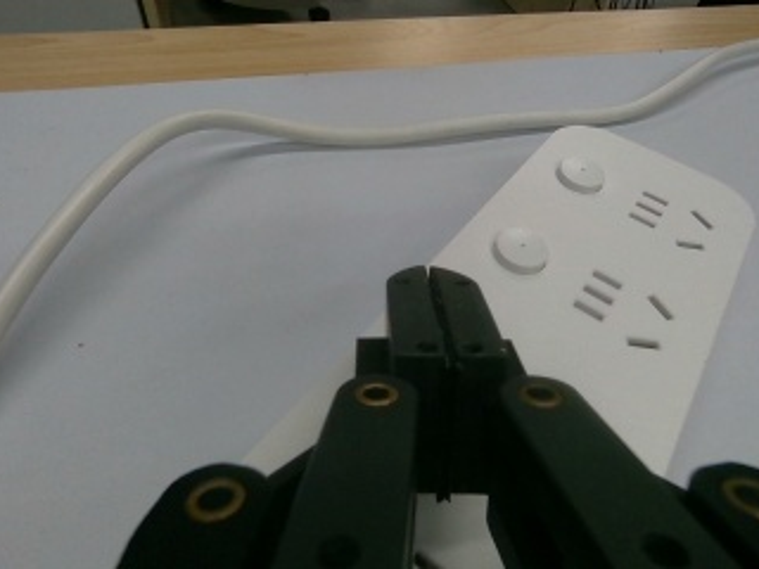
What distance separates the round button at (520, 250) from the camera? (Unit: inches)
Approximately 5.3 inches.
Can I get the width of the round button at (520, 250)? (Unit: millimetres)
Approximately 14 millimetres.
